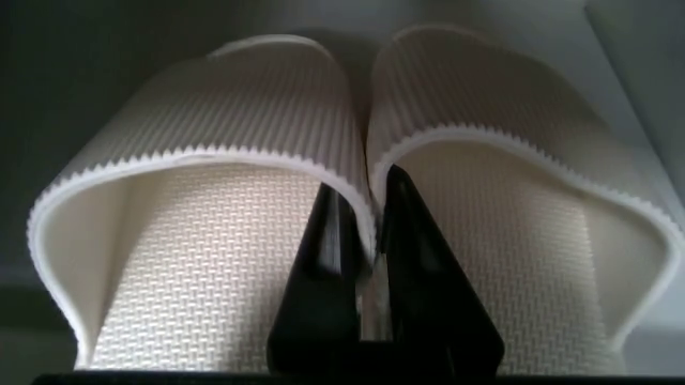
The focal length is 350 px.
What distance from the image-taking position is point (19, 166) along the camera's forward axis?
200mm

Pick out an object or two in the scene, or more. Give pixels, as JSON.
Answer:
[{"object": "white slippers", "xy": [360, 162]}]

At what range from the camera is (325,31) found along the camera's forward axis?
0.746 ft

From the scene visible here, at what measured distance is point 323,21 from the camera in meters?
0.228

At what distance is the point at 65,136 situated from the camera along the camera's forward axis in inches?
8.71
